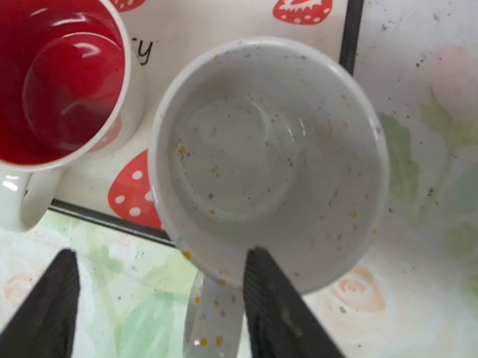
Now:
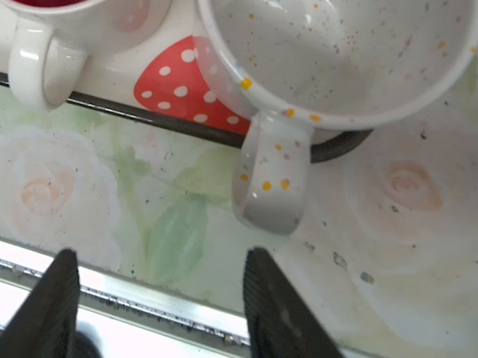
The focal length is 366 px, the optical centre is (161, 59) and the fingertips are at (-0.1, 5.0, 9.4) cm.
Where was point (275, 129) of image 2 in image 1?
[215, 282]
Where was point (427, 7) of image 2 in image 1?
[349, 169]
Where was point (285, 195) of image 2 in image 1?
[218, 351]
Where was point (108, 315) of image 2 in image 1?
out of view
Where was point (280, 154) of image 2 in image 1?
[217, 310]
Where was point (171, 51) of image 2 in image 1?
[142, 158]
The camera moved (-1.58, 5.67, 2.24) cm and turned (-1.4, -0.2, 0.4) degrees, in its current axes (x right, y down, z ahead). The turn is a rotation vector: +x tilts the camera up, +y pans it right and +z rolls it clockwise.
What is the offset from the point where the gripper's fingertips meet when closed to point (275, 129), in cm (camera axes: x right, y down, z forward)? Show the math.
In image 1: (215, 282)
Lens distortion: small, but non-square pixels can throw off triangulation
Depth ≈ 12.2 cm
Right of the camera = (x - centre x) × depth / focal length = (275 - 161) × 12.2 / 366 = 3.8 cm
Down from the camera = (y - centre y) × depth / focal length = (129 - 59) × 12.2 / 366 = 2.3 cm
Offset = (right, down, depth) - fingertips = (3.8, 2.3, 12.2) - (-0.1, 5.0, 9.4) = (3.9, -2.7, 2.8) cm
Would the fingertips close on that exact spot? no
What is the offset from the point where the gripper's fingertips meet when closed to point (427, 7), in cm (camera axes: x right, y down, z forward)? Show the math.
In image 1: (349, 169)
Lens distortion: small
Without the rotation = (349, 169) rotated by (1.4, 0.2, -0.4) degrees = (350, 158)
Disparity in y = 158 - 7 = 151 px
Pixels from centre = 158 - 59 = 99 px
Depth = (focal length × move down - pixels from centre × move ahead) / disparity = (366 × 5.67 - 99 × 2.24) / 151 = (2075.22 - 221.76) / 151 = 1853.46 / 151 = 12.3 cm
Right of the camera = (x - centre x) × depth / focal length = (427 - 161) × 12.3 / 366 = 8.9 cm
Down from the camera = (y - centre y) × depth / focal length = (7 - 59) × 12.3 / 366 = -1.7 cm
Offset = (right, down, depth) - fingertips = (8.9, -1.7, 12.3) - (-0.1, 5.0, 9.4) = (9.0, -6.7, 2.9) cm
Would the fingertips close on that exact spot? no
